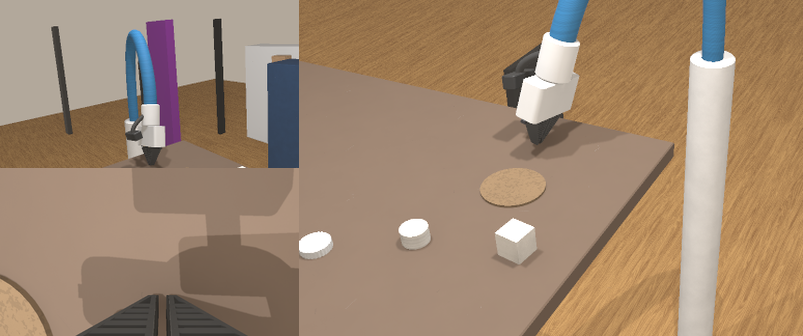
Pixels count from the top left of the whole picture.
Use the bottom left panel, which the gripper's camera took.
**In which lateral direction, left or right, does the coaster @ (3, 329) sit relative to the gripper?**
Hmm, left.

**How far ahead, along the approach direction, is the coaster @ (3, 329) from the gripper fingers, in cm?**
Around 1.9 cm to go.

